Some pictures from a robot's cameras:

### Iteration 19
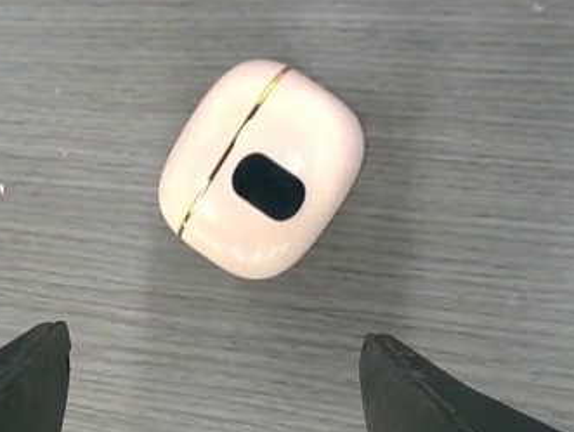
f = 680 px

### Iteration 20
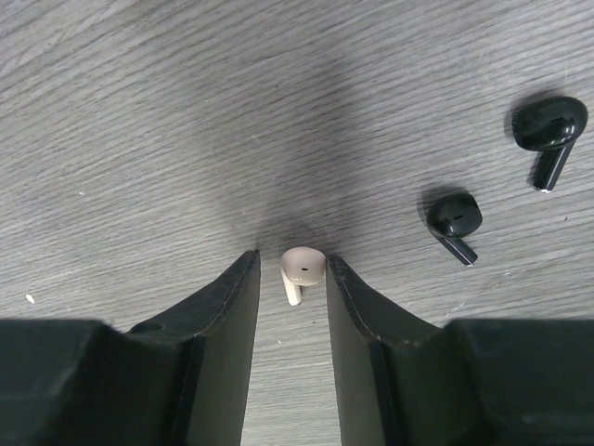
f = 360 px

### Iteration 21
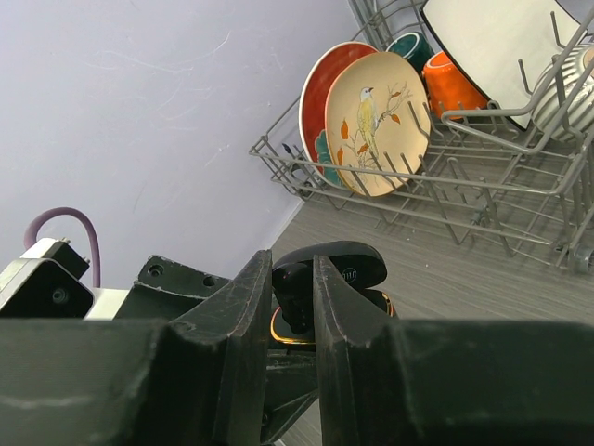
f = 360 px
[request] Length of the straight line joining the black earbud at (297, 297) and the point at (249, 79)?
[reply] 23.3 in.
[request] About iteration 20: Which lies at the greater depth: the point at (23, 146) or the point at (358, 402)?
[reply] The point at (23, 146).
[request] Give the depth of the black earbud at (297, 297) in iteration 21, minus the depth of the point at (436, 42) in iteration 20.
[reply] 1.6 in.
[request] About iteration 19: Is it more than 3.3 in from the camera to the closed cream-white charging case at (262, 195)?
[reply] Yes.
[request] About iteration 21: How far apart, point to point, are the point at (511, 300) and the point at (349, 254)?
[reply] 13.5 in.
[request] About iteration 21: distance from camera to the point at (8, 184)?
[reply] 19.1 in.
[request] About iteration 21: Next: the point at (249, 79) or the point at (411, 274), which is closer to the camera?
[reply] The point at (411, 274).
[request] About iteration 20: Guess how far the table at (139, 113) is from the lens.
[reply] 5.1 in.
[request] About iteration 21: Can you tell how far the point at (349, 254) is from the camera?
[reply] 5.8 in.
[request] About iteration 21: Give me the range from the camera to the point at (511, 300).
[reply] 15.8 in.
